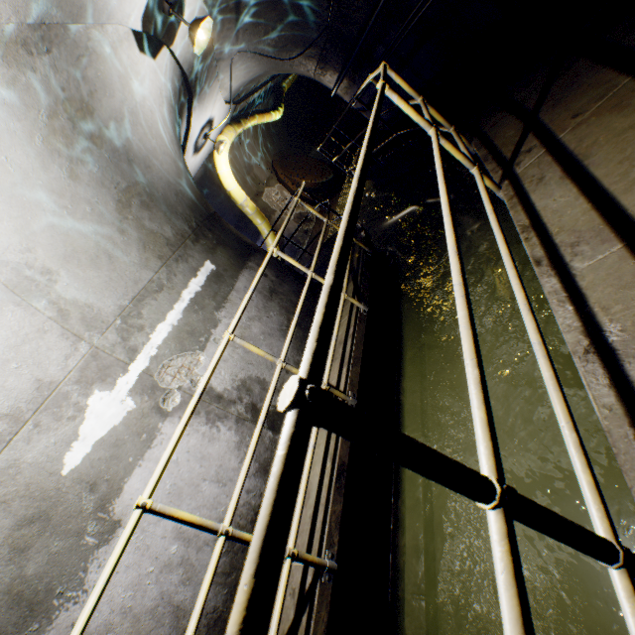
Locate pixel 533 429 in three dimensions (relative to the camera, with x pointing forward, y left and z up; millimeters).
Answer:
(2383, -1620, -838)

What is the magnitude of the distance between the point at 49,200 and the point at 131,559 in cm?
335

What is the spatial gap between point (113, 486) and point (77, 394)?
2.95 ft

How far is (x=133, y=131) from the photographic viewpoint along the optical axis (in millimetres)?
4086

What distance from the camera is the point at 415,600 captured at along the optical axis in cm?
235

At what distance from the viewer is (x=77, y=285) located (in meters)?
3.24

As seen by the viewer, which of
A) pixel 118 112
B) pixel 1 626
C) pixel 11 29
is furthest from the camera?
pixel 118 112

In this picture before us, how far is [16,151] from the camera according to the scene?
9.16ft

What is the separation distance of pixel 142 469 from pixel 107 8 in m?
4.50

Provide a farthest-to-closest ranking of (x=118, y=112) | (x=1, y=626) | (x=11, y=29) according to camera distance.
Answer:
1. (x=118, y=112)
2. (x=11, y=29)
3. (x=1, y=626)

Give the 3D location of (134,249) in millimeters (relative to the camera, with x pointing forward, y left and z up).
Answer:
(3855, 2223, 825)

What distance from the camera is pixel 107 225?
11.9 feet

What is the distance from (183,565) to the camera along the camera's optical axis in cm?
280

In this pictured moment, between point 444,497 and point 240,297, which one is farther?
point 240,297

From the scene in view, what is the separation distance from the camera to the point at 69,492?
2.62 m

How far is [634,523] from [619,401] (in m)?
1.09

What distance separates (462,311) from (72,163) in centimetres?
409

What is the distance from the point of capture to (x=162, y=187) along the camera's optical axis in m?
4.50

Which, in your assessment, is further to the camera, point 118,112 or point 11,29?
point 118,112

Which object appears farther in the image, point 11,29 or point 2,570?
point 11,29

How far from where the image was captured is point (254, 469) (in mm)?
3545

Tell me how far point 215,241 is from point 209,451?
310 centimetres

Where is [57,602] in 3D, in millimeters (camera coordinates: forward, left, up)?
(2309, 1894, -2074)
